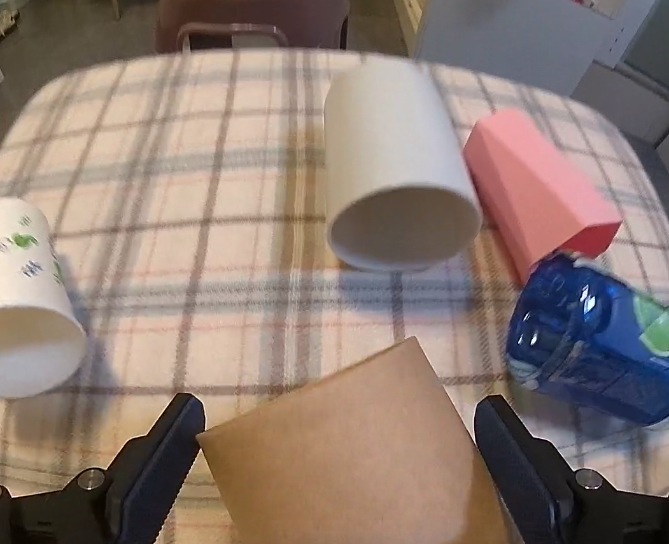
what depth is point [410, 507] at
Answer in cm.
About 8.7 centimetres.
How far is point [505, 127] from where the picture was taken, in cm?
About 20.4 centimetres.
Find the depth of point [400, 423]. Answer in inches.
About 3.9 inches.
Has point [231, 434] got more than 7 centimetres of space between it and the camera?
Yes.
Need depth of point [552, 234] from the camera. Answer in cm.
About 17.1 centimetres.
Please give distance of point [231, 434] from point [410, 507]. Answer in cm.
About 5.3 centimetres.
